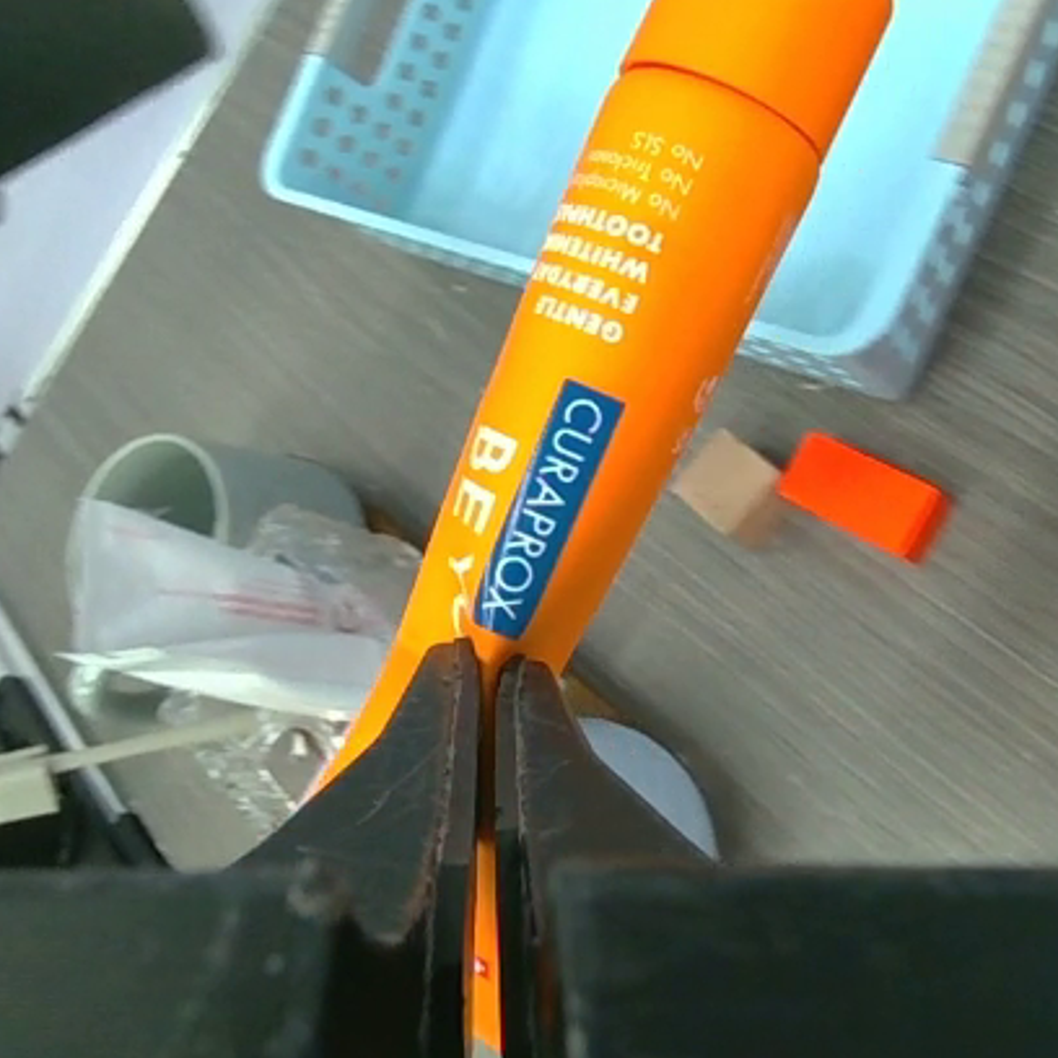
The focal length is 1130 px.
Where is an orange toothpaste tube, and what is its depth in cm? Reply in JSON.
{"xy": [652, 309], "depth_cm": 13.2}
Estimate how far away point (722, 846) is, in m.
0.412
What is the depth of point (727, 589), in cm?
43.0
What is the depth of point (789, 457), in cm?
42.6
